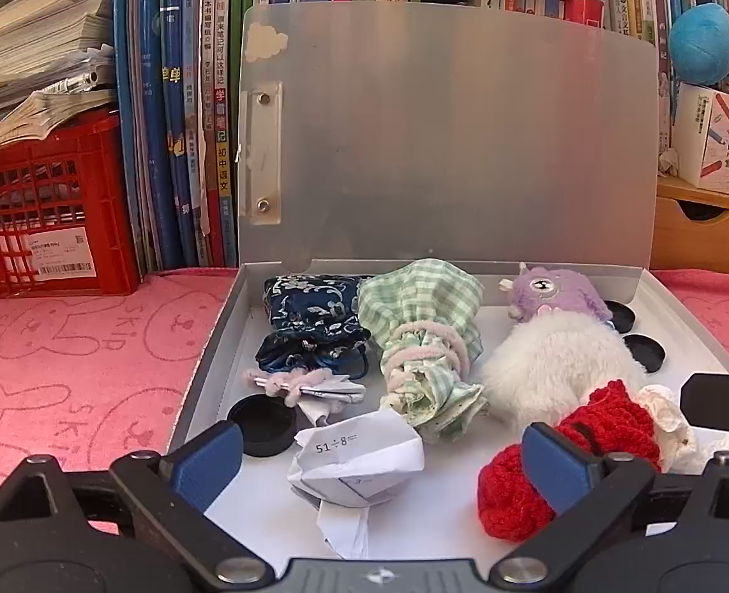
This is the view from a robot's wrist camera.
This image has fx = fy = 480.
depth reading for pixel (571, 475)	10.1 centimeters
depth at pixel (701, 231)	36.1 centimeters
farther from lens, pixel (525, 66) or pixel (213, 368)	Pixel (525, 66)
pixel (62, 390) range from camera	24.2 centimeters
pixel (525, 66)–pixel (295, 389) distance	26.8 centimeters
closest to lens, pixel (295, 389) or pixel (141, 18)	Pixel (295, 389)
pixel (701, 231) distance from pixel (62, 390)	52.1 centimeters
